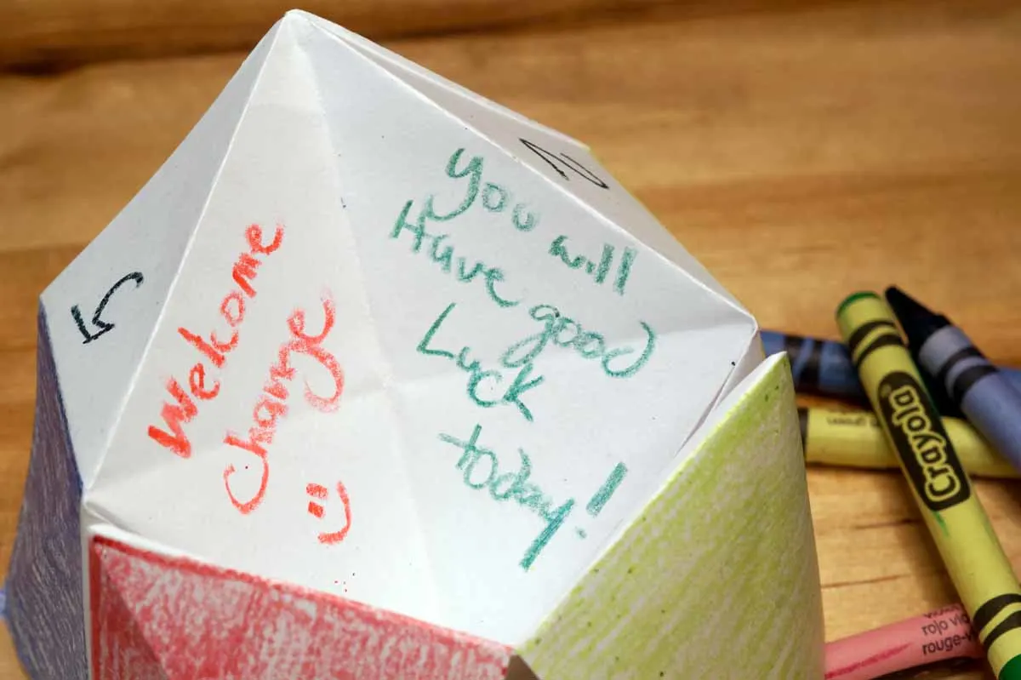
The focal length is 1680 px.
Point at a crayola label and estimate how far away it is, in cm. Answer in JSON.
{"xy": [922, 442], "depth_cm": 27.1}
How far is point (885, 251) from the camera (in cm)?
31.4
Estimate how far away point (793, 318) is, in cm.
30.5
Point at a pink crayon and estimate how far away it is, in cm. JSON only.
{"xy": [904, 645], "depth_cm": 25.7}
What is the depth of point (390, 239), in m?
0.232
